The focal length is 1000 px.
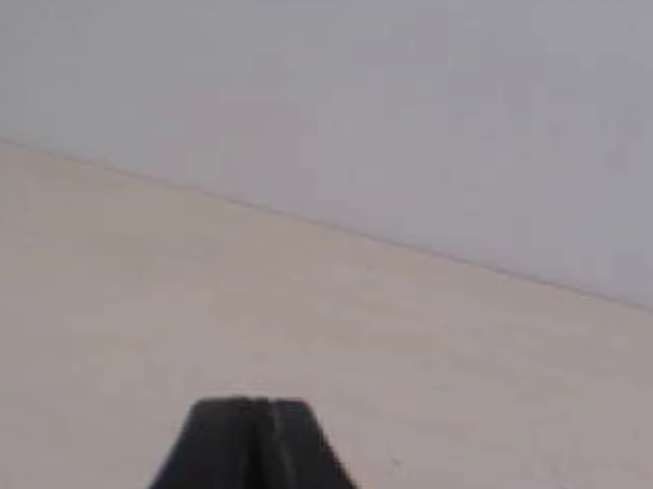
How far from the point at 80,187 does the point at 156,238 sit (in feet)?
0.286

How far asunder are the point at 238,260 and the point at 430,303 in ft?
0.412

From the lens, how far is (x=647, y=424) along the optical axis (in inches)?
22.77

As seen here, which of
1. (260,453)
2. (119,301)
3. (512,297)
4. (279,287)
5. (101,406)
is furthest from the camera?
(512,297)

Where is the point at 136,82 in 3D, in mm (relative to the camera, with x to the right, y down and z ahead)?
(-131, -112, 684)

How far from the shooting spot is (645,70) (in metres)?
0.631

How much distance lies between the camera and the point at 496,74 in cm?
64.5

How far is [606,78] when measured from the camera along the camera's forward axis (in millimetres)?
637

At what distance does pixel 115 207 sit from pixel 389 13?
8.82 inches

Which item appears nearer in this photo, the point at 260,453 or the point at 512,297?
the point at 260,453

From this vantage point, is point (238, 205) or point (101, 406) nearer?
point (101, 406)

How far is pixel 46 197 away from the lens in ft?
2.198

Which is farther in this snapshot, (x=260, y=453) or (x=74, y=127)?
(x=74, y=127)

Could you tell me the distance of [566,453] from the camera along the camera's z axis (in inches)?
21.13

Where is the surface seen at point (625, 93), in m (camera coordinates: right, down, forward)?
(0.184, -0.094, 0.640)

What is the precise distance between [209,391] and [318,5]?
26.5cm

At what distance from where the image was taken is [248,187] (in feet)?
2.332

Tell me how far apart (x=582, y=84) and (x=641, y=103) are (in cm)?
3.8

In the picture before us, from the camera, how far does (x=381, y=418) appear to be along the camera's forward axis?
526 mm

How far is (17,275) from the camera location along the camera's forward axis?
575 millimetres

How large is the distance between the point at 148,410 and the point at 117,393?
0.019m

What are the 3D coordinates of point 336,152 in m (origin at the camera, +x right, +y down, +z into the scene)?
(0.007, -0.063, 0.687)

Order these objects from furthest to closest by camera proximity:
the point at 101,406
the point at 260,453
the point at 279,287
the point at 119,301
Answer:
the point at 279,287, the point at 119,301, the point at 101,406, the point at 260,453
